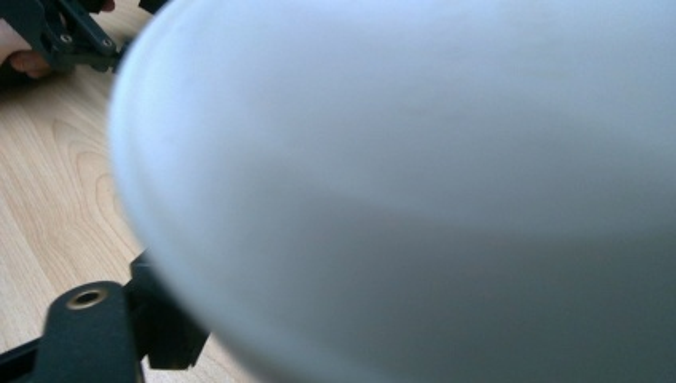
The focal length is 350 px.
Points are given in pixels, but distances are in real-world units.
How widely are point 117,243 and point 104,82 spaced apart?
0.14 m

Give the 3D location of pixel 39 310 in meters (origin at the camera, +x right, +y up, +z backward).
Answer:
(-0.130, -0.052, -0.149)

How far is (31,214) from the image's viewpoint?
181 mm

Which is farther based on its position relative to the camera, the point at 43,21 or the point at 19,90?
the point at 19,90

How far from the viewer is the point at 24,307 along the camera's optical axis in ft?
0.49

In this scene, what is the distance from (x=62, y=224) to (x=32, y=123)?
0.10 m

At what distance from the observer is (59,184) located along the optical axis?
192 mm

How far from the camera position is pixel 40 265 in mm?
163

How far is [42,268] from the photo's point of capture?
162mm

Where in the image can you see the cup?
(415,192)

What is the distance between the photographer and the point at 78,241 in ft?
0.56

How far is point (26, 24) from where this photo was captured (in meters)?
0.17

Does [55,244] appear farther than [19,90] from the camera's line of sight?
No

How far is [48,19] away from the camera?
0.17 m

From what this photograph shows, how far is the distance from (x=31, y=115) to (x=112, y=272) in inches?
5.89

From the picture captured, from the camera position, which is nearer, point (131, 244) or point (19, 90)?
point (131, 244)

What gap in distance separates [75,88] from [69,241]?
0.433ft

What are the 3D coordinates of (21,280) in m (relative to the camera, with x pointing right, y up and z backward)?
(-0.145, -0.041, -0.158)
